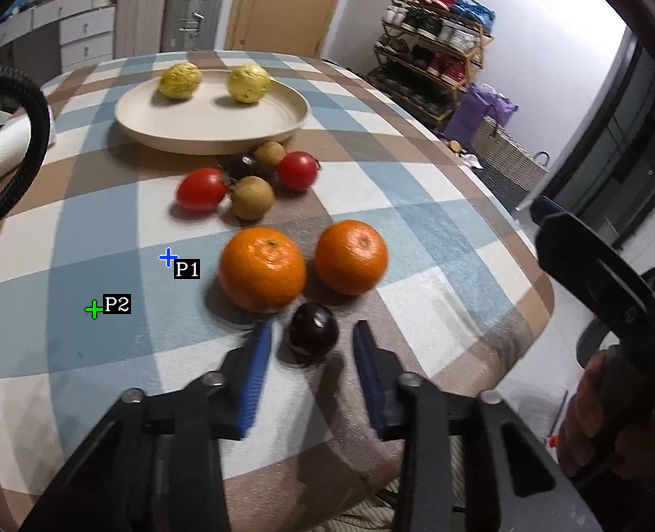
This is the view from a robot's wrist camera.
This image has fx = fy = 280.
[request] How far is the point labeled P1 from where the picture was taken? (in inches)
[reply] 5.9
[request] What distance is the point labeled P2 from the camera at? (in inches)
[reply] 4.5
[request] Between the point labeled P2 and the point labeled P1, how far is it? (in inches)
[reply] 2.3
